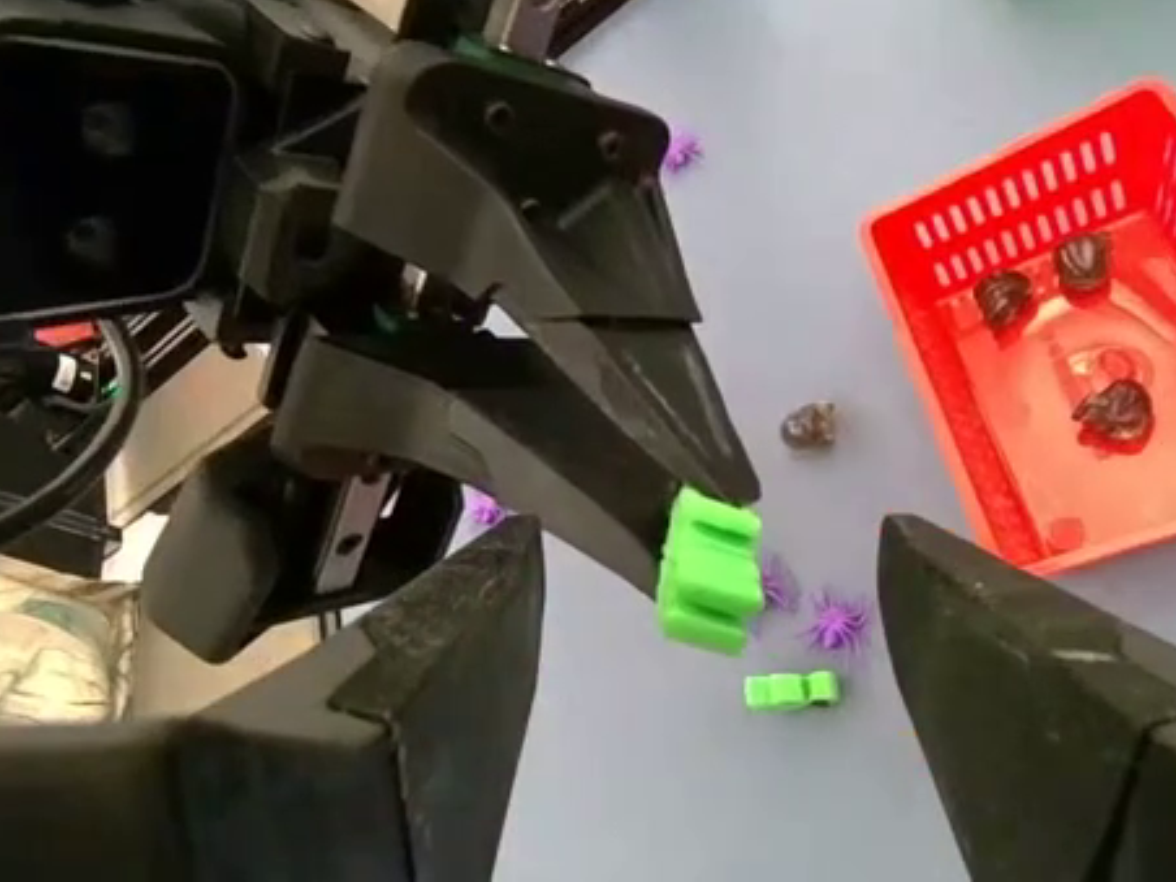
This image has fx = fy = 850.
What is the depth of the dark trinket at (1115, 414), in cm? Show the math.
True span: about 2.2 cm
Endpoints: (1100, 435), (1139, 383)
Span in pixels = sqrt((1139 - 1100)^2 + (435 - 383)^2) = 65 px
Distance from the camera = focal length * true span / span in pixels = 850 * 2.2 / 65 = 28.8 cm
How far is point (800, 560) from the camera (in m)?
0.35
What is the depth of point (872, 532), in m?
0.34
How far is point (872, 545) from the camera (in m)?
0.34
